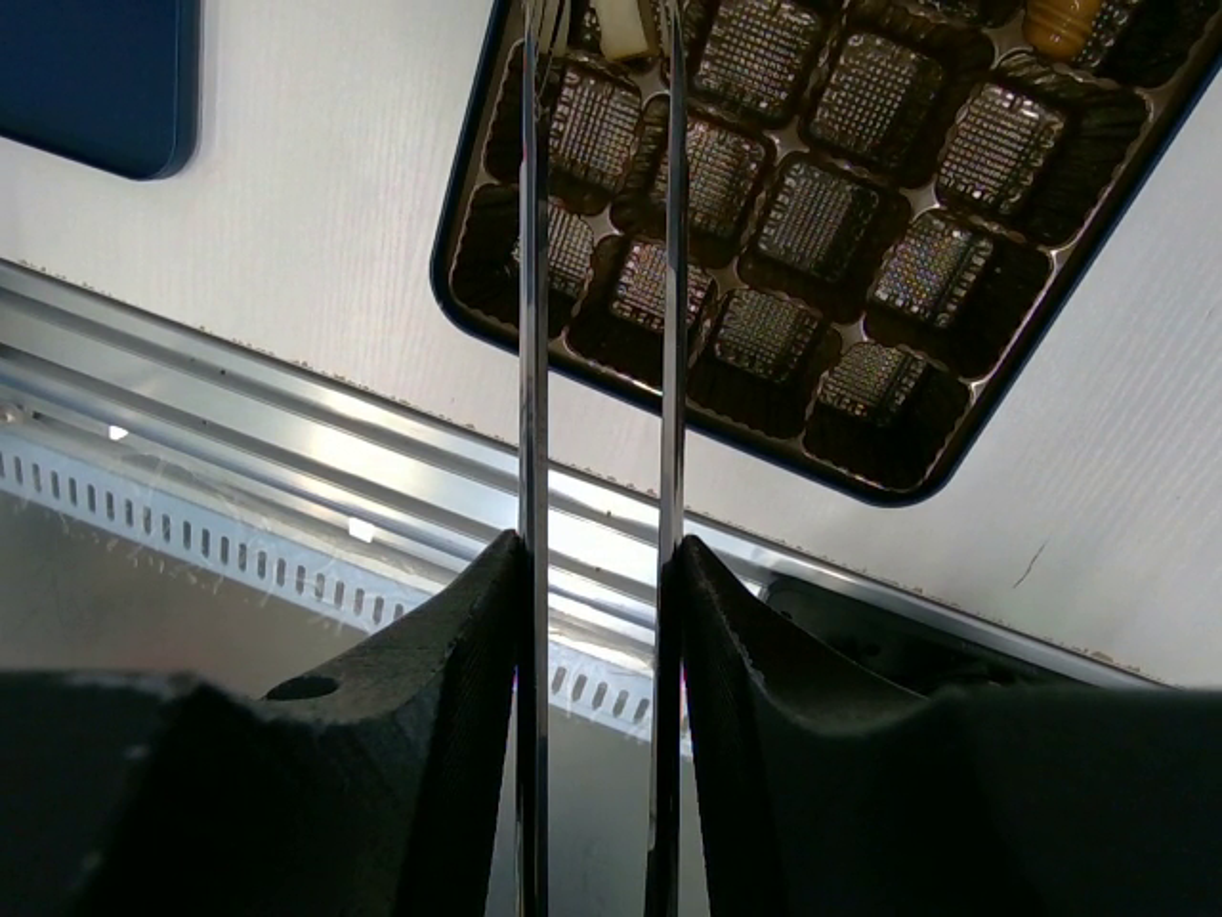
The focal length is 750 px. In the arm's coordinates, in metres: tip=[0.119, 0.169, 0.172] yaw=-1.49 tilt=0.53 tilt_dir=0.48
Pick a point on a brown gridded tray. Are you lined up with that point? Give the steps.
Brown gridded tray: at (892, 304)
Going straight down, the gripper lands at: (687, 379)
Gap right in the image ≈ 0.068 m
Gap up in the image ≈ 0.024 m
Image right, in the arm's axes = (cos(yaw), sin(yaw)) = (cos(-1.49), sin(-1.49)) = (0.081, -0.997)
Image up, in the arm's axes = (-sin(yaw), cos(yaw)) = (0.997, 0.081)
Move = gap right × image right + gap up × image up = 0.068 × (0.081, -0.997) + 0.024 × (0.997, 0.081) = (0.029, -0.066) m
Target = tip + move = (0.119, 0.169) + (0.029, -0.066) = (0.148, 0.103) m
Distance to move = √(0.029² + (-0.066)²) = 0.072 m
Lined up (within 0.02 m)? 0.072 ≥ 0.02, so no
